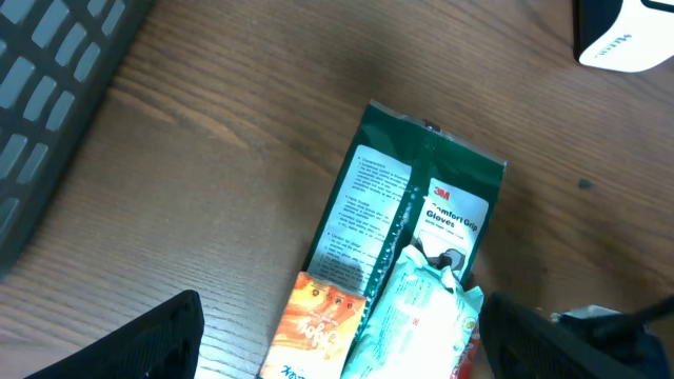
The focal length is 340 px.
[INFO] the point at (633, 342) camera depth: 7.1 in.
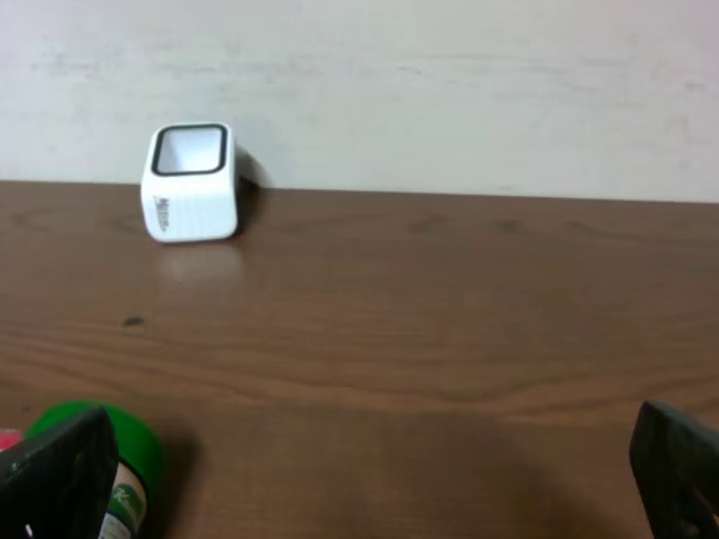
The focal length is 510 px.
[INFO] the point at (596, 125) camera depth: 21.4 in.
